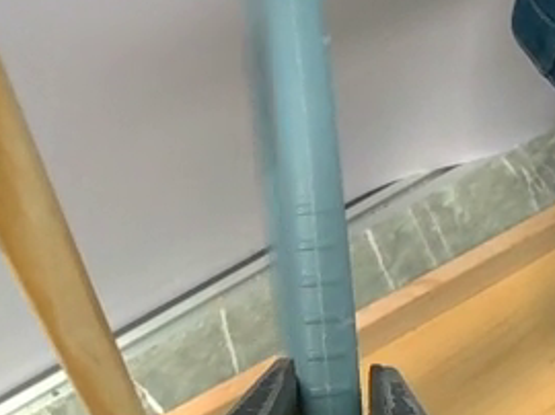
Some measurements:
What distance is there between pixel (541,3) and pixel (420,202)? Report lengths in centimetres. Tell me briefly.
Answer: Just about 25.5cm.
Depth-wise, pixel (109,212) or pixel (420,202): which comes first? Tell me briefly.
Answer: The closer one is pixel (109,212).
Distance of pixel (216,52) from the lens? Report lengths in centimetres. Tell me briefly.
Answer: Maybe 53.3cm.
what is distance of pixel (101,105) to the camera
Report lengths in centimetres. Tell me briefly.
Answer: About 50.7cm from the camera.
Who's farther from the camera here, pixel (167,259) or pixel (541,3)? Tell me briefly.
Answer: My answer is pixel (167,259).
